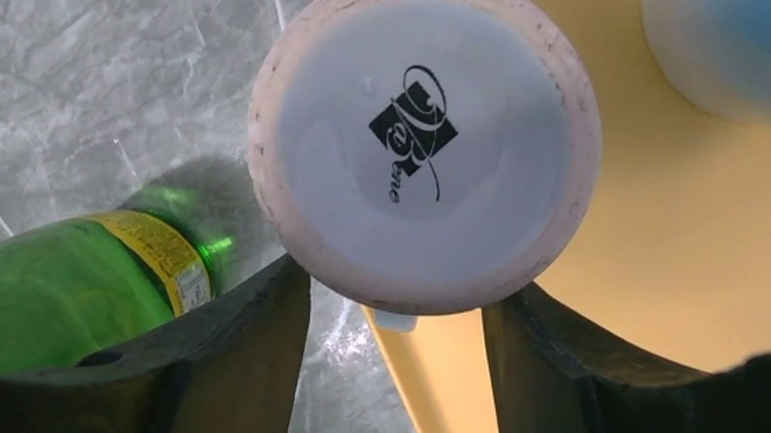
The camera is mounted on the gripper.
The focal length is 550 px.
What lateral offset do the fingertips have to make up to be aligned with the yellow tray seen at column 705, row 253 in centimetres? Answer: It's 11.1 centimetres to the right.
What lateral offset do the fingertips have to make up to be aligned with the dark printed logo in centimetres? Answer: It's 0.5 centimetres to the right.
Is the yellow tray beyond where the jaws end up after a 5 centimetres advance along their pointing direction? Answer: no
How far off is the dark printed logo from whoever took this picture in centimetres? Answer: About 10.3 centimetres from the camera.
